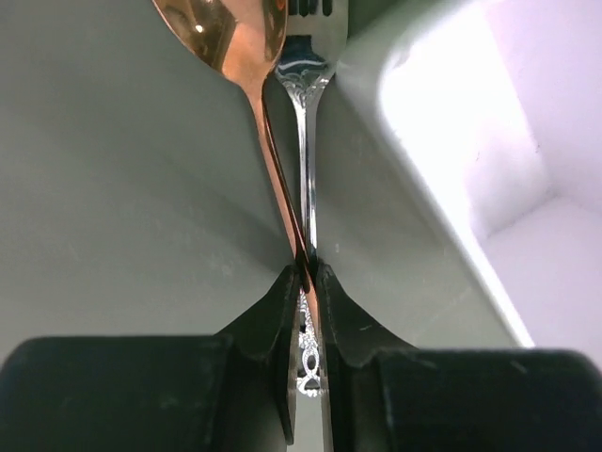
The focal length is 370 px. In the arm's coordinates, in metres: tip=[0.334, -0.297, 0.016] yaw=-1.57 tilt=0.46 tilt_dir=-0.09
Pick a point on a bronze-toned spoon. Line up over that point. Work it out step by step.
Bronze-toned spoon: pixel (237, 35)
Where the gripper would land: (308, 273)
Gap right in the picture ~ -0.019 m
Gap up in the picture ~ 0.086 m
Picture right, in the arm's axes = (cos(yaw), sin(yaw)) = (cos(-1.57), sin(-1.57)) = (0.001, -1.000)
Picture up, in the arm's axes = (-sin(yaw), cos(yaw)) = (1.000, 0.001)
Move = gap right * picture right + gap up * picture up = -0.019 * (0.001, -1.000) + 0.086 * (1.000, 0.001) = (0.086, 0.019) m
New position = tip + move = (0.334, -0.297) + (0.086, 0.019) = (0.420, -0.278) m
Distance to move = sqrt(0.086**2 + 0.019**2) = 0.088 m
Lined up to begin with (within 0.02 m)? 0.088 >= 0.02, so no
